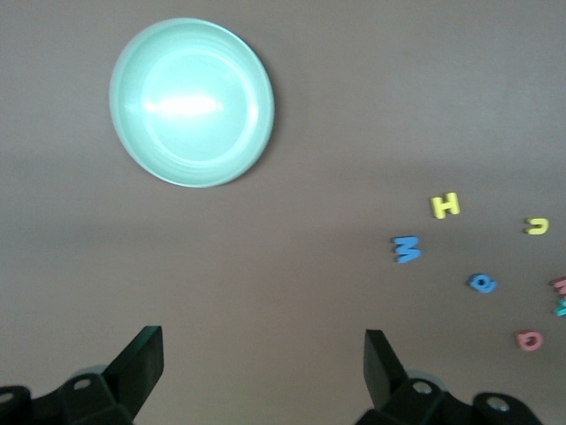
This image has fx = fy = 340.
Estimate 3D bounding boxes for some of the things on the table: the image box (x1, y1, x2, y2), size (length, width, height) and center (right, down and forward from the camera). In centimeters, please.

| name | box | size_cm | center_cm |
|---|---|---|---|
| light turquoise plate | [110, 19, 274, 187] | [19.7, 19.4, 2.5] | [-11.1, -13.4, 43.7] |

